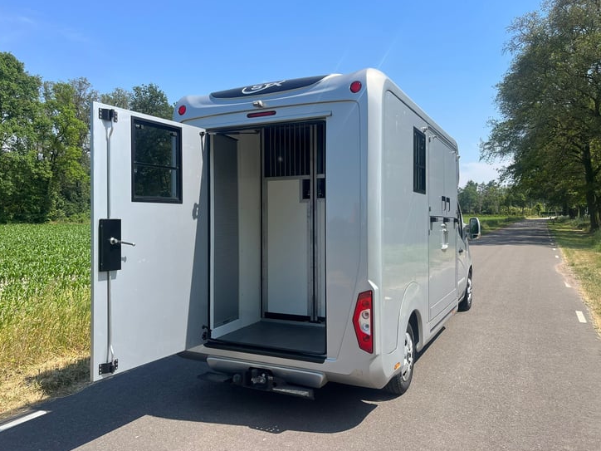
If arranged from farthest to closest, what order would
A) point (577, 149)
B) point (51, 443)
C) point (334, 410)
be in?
point (577, 149) → point (334, 410) → point (51, 443)

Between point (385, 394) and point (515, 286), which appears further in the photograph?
point (515, 286)

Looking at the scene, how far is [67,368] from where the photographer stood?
5.14 metres

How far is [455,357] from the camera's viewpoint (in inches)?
224

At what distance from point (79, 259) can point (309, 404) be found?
37.1ft

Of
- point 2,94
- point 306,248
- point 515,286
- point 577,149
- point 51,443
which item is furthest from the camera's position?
point 2,94

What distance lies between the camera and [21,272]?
11.1 m

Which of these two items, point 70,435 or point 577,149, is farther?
point 577,149

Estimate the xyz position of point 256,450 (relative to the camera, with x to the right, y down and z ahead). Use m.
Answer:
(-0.33, 1.68, 3.35)

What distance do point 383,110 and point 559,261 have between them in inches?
628

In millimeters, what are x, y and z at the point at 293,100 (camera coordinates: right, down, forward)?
(-61, -1091, 3877)

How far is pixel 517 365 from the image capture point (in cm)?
538

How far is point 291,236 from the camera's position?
543cm

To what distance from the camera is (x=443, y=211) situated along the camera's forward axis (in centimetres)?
589

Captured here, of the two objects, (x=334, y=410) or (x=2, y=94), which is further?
(x=2, y=94)

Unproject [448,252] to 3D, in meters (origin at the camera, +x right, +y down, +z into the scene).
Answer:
(2.03, 0.37, 6.15)

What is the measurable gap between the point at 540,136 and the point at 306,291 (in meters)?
28.7

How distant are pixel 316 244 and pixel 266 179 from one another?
3.32ft

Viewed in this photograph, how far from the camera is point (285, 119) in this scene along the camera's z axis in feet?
12.8

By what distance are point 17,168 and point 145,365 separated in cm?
4644

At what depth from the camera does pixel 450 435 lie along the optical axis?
3624 mm

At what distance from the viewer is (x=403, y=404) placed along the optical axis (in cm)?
424

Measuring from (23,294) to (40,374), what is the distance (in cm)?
322
